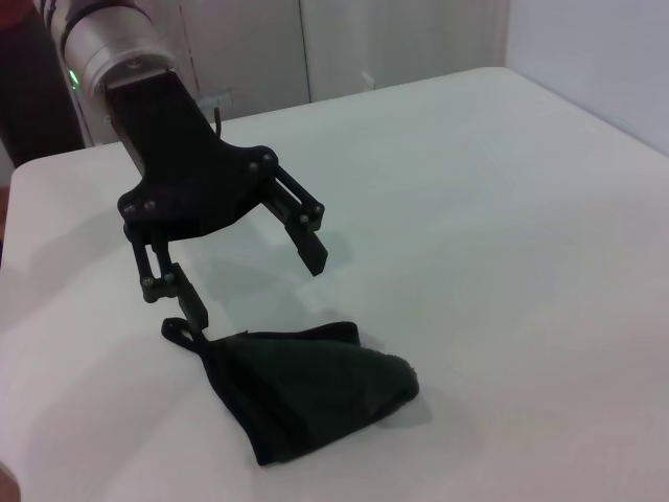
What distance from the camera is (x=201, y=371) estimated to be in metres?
0.411

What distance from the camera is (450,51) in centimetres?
121.9

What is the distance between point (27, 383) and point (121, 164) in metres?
0.294

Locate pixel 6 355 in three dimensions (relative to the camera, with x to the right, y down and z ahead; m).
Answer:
(-0.227, 0.069, 0.434)

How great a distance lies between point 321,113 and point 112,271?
0.320m

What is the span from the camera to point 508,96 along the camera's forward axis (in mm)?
725

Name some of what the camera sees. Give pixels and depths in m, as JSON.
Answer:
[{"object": "rag", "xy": [314, 392], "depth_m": 0.364}]

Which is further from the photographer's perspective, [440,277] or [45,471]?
[440,277]

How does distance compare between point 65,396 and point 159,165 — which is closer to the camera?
point 159,165

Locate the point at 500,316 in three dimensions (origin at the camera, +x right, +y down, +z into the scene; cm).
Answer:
(10.9, 4.4, 43.7)

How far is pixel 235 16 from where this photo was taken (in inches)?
75.80

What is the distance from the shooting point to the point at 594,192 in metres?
0.556

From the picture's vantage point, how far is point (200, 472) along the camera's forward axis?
0.351 metres

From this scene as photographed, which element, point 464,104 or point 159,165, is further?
point 464,104

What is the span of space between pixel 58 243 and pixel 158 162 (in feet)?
0.817

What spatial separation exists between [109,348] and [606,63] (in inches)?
20.88

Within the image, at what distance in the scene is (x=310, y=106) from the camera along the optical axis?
2.414ft

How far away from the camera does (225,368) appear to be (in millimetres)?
397
